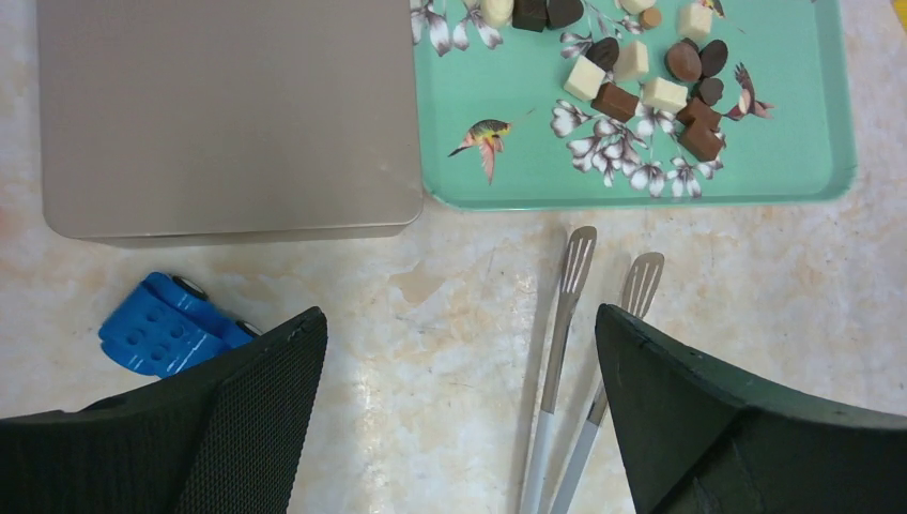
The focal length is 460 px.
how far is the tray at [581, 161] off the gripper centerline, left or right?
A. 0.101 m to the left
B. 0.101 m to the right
B

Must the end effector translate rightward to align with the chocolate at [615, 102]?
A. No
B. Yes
B

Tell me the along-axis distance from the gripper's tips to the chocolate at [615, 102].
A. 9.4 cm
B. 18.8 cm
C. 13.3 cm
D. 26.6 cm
D

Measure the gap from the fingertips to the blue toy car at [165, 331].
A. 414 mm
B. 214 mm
B

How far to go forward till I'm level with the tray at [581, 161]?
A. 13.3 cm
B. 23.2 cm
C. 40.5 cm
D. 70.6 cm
B

